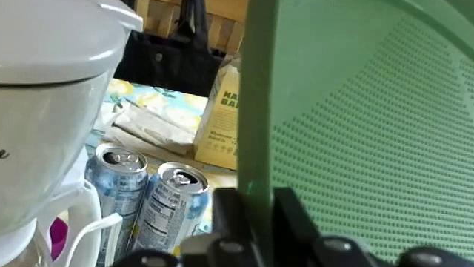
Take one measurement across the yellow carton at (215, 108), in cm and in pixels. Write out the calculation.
Actual size ≈ 13.9 cm
Edge pixels: (214, 165), (217, 74)
Size in pixels = sqrt((217 - 214)^2 + (165 - 74)^2) = 91 px
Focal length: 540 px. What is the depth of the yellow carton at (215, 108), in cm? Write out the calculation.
Depth = focal length * actual size / size in pixels = 540 * 13.9 / 91 = 82.5 cm
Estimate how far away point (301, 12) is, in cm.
22.4
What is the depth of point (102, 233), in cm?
38.3
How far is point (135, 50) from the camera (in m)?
1.18
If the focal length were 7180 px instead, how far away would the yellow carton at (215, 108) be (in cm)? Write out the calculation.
Depth = focal length * actual size / size in pixels = 7180 * 13.9 / 91 = 1096.7 cm
